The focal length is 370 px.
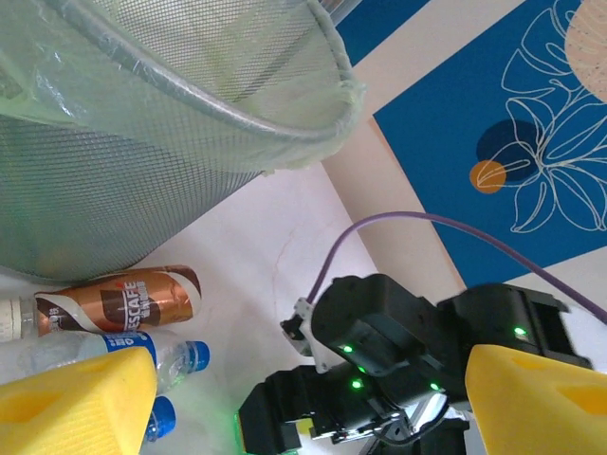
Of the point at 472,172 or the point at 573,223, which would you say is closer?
the point at 573,223

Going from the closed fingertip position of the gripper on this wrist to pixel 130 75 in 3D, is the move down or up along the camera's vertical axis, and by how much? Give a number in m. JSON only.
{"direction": "up", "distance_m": 0.094}

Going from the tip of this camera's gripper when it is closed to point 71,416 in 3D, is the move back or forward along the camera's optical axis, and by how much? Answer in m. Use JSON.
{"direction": "back", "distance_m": 0.030}

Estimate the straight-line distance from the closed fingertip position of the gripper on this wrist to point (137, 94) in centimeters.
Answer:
12.7

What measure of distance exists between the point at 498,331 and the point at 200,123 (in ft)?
0.746

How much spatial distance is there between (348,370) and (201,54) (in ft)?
1.094

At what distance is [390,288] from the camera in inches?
10.05

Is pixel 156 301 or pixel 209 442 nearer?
pixel 156 301

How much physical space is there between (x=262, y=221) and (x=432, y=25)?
1.611 feet

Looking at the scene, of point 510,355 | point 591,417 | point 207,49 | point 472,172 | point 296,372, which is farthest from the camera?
point 472,172

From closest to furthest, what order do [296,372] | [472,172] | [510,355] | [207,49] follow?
[510,355] → [296,372] → [207,49] → [472,172]

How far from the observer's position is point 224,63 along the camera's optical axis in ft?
1.218

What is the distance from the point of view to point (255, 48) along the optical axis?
13.86 inches

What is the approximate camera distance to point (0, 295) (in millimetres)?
308

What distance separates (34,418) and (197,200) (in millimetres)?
201

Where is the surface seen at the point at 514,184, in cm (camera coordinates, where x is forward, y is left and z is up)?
(65.6, -37.3, 7.5)

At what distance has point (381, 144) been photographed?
2.566 feet

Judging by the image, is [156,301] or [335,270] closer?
[156,301]

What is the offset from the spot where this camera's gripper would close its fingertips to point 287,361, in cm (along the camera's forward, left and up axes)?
(39.9, 2.3, -14.3)

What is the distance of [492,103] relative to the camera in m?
0.657

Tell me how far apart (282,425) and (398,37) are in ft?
2.332

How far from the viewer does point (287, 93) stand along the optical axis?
0.329 metres

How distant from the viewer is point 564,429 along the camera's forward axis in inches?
2.34

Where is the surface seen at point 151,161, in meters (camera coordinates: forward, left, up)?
(0.198, 0.081, 0.035)

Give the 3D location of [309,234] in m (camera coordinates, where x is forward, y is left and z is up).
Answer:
(0.657, -0.010, -0.013)

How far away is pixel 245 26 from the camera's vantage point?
349 millimetres

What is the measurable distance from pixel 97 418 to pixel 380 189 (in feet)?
2.506
